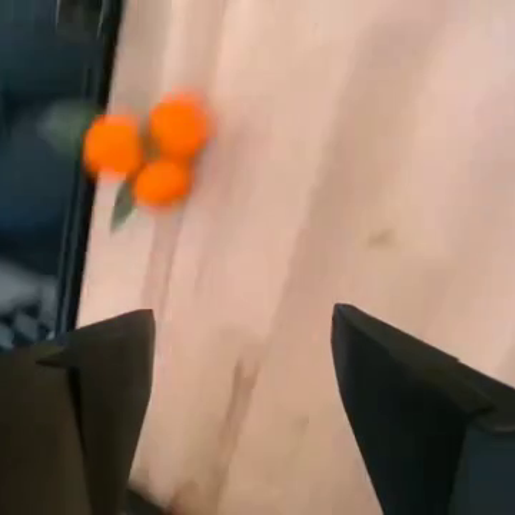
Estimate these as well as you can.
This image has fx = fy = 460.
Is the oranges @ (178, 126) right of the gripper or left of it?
left
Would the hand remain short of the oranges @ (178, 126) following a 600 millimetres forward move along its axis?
No.
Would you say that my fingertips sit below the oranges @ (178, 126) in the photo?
Yes.
